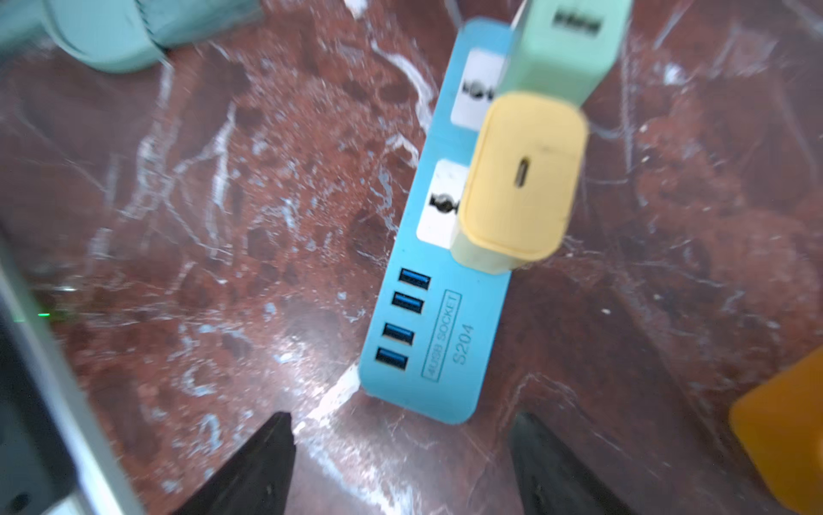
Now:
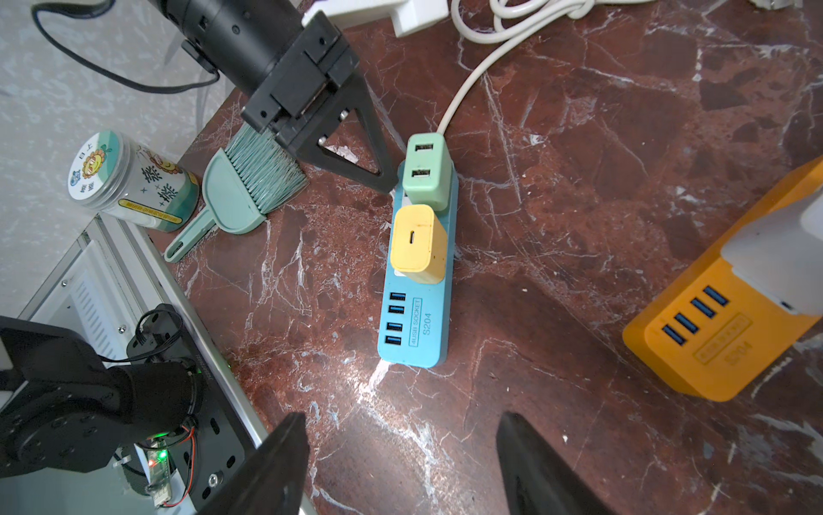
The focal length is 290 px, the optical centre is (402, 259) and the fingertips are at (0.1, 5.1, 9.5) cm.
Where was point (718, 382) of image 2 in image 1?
out of view
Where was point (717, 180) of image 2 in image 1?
out of view
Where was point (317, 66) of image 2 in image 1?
out of view
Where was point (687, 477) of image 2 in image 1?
out of view
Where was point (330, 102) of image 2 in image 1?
out of view
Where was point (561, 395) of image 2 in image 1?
[624, 481]
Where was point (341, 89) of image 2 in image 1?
out of view
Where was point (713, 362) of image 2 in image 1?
out of view
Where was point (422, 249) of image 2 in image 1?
[546, 210]
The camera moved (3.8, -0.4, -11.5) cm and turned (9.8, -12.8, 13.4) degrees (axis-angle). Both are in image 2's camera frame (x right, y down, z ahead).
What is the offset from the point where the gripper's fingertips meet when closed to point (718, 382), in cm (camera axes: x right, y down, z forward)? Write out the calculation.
In image 1: out of view, so can't triangulate
Estimated depth ≈ 15.9 cm
Right of the camera ≈ 17.4 cm
Down from the camera ≈ 6.3 cm
From the fingertips = (right, down, depth) − fingertips = (17.4, 6.3, 15.9) − (0.1, 5.1, 9.5) = (17.3, 1.2, 6.4) cm
If I closed now, would that point be between the fingertips? no
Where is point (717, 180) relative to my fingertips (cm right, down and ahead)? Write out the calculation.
In image 1: out of view, so can't triangulate
Estimated depth ≈ 20.6 cm
Right of the camera ≈ 22.5 cm
Down from the camera ≈ -5.3 cm
From the fingertips = (right, down, depth) − fingertips = (22.5, -5.3, 20.6) − (0.1, 5.1, 9.5) = (22.4, -10.4, 11.1) cm
If I closed now, would that point be between the fingertips? no
